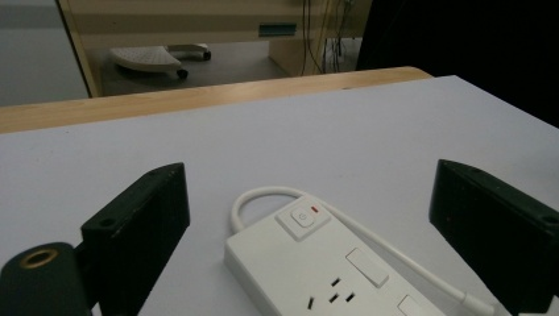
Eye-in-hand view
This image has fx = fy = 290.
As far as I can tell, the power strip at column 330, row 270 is 7.6 inches from the camera.
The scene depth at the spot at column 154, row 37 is 49.1 inches.
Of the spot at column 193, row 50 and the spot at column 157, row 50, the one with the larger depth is the spot at column 193, row 50.
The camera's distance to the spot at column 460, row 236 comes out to 3.3 inches.
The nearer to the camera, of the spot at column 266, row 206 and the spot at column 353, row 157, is the spot at column 266, row 206.
